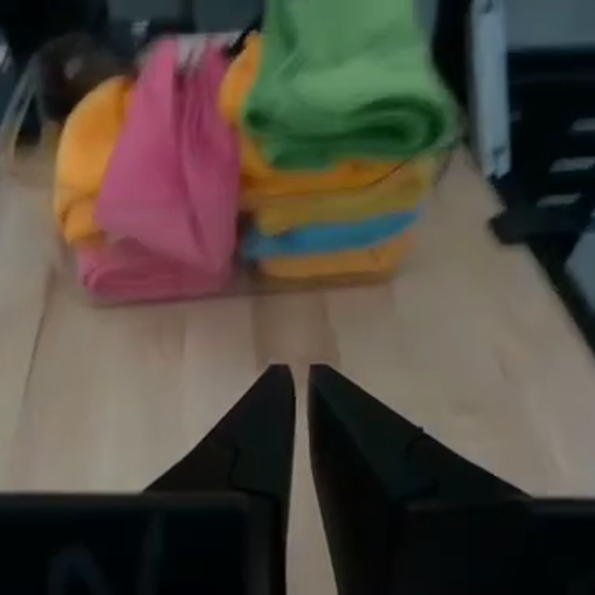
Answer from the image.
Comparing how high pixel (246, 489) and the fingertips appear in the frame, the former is lower.
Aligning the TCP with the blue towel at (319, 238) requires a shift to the right.
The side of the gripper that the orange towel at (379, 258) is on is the right.
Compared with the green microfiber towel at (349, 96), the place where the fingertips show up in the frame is lower.
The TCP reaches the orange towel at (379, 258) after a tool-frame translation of 67 mm to the right, 37 mm down and 243 mm forward.
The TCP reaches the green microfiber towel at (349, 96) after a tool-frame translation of 32 mm to the right, 61 mm up and 182 mm forward.
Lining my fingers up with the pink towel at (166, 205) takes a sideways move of 66 mm to the left.
